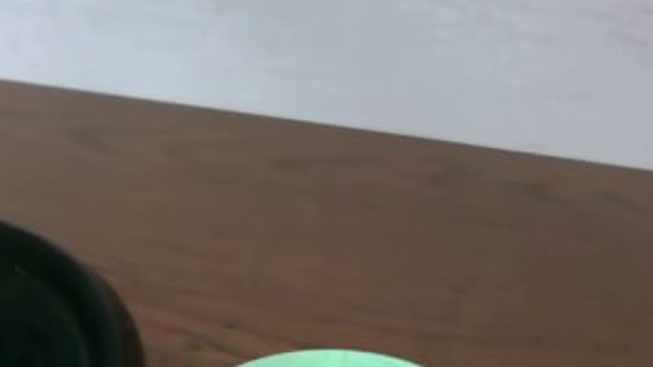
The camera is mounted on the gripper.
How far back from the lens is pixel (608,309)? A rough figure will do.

389mm

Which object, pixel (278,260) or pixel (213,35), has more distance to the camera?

Pixel (213,35)

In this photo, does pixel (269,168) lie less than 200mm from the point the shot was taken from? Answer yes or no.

No

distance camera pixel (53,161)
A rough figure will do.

516mm

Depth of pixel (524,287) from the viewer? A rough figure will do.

404mm

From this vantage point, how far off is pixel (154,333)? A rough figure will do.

343mm

